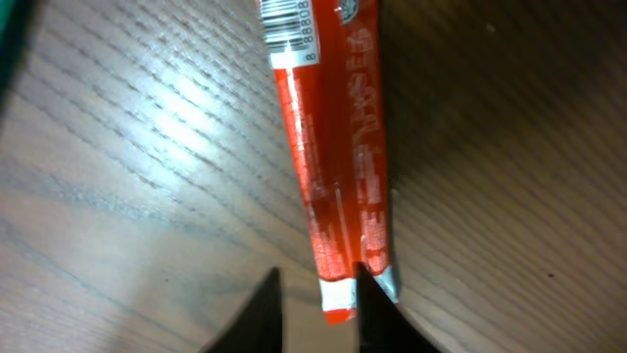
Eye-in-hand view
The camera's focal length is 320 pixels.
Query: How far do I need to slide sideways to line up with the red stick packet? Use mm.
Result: Right: 3mm.
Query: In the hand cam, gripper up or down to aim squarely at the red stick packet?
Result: Up.
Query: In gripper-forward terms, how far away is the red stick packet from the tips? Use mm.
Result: Approximately 14mm.
